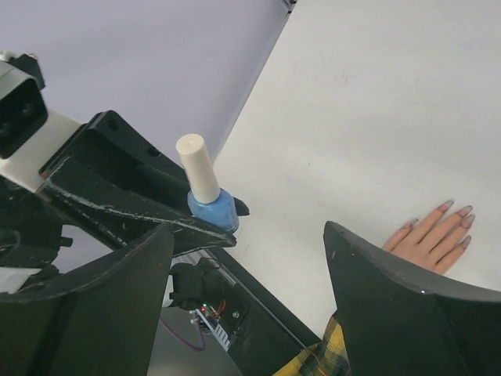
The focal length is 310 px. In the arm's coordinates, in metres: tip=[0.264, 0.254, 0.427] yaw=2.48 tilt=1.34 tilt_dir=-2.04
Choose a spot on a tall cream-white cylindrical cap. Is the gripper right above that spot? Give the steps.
Tall cream-white cylindrical cap: at (190, 146)
Spot straight below the gripper: (431, 286)
Gap right in the image ≈ -0.016 m
Gap up in the image ≈ 0.041 m
Image right, in the arm's axes = (cos(yaw), sin(yaw)) = (cos(2.48), sin(2.48)) = (-0.789, 0.614)
Image up, in the arm's axes = (-sin(yaw), cos(yaw)) = (-0.614, -0.789)
Move = gap right × image right + gap up × image up = -0.016 × (-0.789, 0.614) + 0.041 × (-0.614, -0.789) = (-0.013, -0.042) m
Target = tip + move = (0.264, 0.254) + (-0.013, -0.042) = (0.251, 0.212) m
Length of the move = √((-0.013)² + (-0.042)²) = 0.044 m
Lined up (within 0.02 m)? 0.044 ≥ 0.02, so no
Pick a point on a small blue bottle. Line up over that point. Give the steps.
Small blue bottle: at (211, 204)
Spot straight below the gripper: (431, 286)
Gap right in the image ≈ -0.039 m
Gap up in the image ≈ 0.026 m
Image right, in the arm's axes = (cos(yaw), sin(yaw)) = (cos(2.48), sin(2.48)) = (-0.789, 0.614)
Image up, in the arm's axes = (-sin(yaw), cos(yaw)) = (-0.614, -0.789)
Move = gap right × image right + gap up × image up = -0.039 × (-0.789, 0.614) + 0.026 × (-0.614, -0.789) = (0.015, -0.044) m
Target = tip + move = (0.264, 0.254) + (0.015, -0.044) = (0.279, 0.210) m
Length of the move = √(0.015² + (-0.044)²) = 0.046 m
Lined up before the move (within 0.02 m)? 0.046 ≥ 0.02, so no
